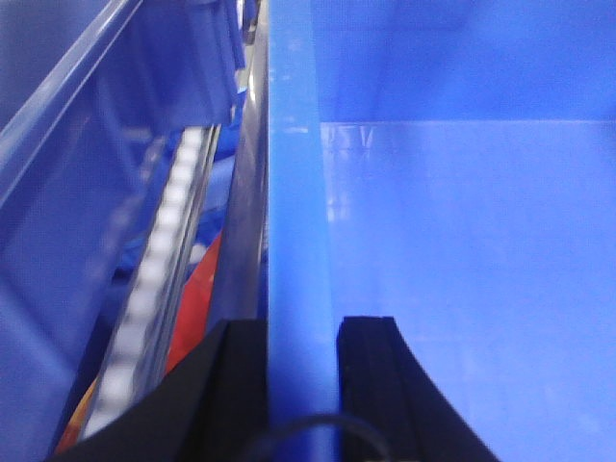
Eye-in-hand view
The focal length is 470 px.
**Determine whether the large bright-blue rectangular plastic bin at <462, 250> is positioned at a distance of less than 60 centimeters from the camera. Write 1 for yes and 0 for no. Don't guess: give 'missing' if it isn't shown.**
1

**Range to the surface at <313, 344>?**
Approximately 9.5 centimeters.

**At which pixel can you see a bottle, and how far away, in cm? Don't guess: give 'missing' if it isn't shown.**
missing

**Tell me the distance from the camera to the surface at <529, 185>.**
Approximately 31.4 centimeters.

